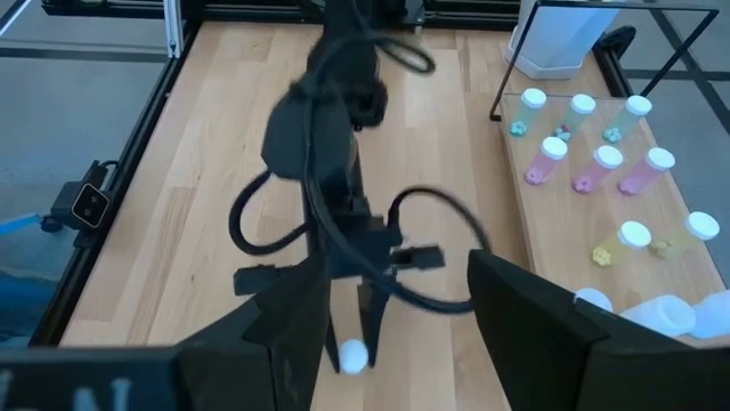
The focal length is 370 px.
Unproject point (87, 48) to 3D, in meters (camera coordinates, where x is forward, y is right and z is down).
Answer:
(1.869, -1.417, -0.772)

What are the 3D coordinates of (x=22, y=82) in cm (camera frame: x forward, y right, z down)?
(173.3, -162.1, -55.2)

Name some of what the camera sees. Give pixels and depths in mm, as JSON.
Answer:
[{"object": "table", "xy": [217, 148], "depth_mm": 537}, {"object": "white-capped bottle", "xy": [355, 359], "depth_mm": 326}]

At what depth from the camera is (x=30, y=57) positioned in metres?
1.840

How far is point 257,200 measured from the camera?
49.1 cm

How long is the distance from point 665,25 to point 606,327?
2.717 meters

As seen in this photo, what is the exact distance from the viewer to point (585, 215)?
0.427m

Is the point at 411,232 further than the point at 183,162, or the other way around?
the point at 183,162

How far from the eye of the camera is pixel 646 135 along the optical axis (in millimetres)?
491

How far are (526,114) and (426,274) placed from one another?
23.7cm

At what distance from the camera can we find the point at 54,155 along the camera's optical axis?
1494mm

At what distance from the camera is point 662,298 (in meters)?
0.318

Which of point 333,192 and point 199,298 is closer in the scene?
point 333,192

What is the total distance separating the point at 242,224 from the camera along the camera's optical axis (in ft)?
1.550

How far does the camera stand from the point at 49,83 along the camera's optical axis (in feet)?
5.671

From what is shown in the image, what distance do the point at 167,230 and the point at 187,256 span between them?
5.0 cm

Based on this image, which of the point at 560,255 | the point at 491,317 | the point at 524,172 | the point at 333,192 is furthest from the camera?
the point at 524,172

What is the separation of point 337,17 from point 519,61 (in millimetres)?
414
